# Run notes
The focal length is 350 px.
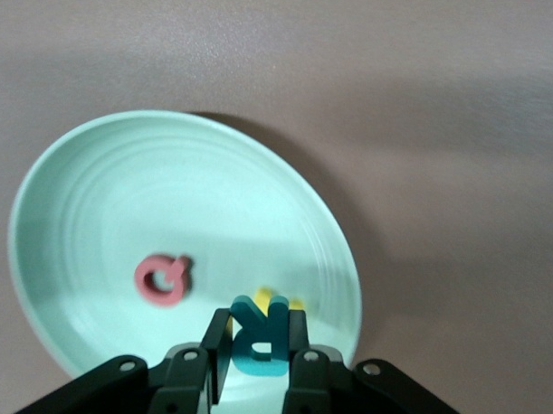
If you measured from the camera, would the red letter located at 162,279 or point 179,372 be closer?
Point 179,372
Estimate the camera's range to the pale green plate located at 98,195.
8.1 inches
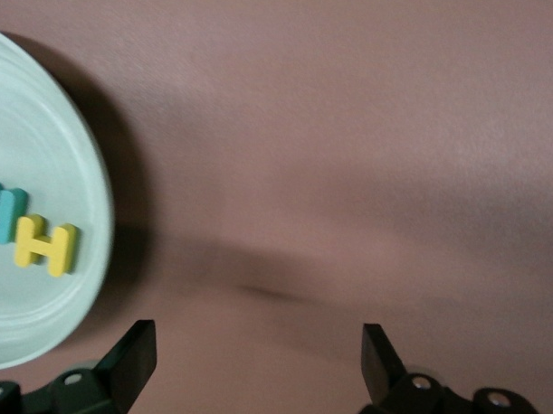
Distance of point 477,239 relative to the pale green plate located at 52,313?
10.1 inches
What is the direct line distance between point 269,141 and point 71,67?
4.7 inches
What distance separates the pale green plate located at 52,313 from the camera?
8.5 inches
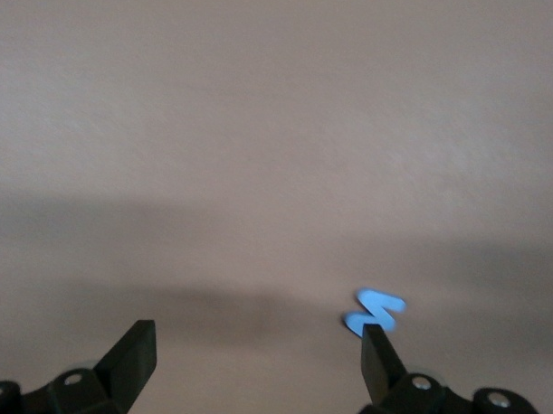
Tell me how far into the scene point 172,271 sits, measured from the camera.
9.5 inches
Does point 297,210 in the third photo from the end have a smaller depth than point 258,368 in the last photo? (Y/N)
Y
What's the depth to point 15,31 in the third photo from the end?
7.3 inches
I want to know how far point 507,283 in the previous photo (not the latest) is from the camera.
7.8 inches
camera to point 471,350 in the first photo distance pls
7.9 inches
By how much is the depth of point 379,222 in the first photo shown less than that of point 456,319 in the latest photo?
2.6 inches
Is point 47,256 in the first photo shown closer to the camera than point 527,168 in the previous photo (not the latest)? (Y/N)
N
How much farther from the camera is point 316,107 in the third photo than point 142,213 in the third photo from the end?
1.4 inches
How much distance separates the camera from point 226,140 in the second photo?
7.7 inches
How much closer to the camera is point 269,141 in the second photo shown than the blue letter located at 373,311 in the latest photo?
1.8 inches
